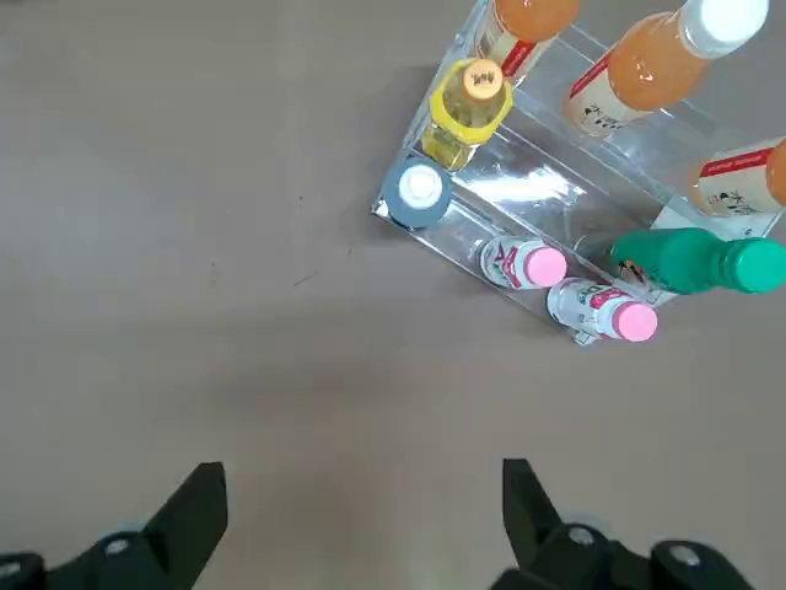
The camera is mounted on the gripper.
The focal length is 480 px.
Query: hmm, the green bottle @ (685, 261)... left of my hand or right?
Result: That's right.
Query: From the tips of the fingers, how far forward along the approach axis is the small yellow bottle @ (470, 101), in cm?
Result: Around 21.6cm to go.
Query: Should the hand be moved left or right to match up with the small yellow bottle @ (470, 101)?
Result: Right, no doubt.
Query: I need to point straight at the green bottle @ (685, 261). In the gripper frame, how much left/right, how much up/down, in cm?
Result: Move the gripper 27.5cm to the right and 5.5cm up.
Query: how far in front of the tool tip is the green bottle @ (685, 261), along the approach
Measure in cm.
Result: Around 28.8cm to go.
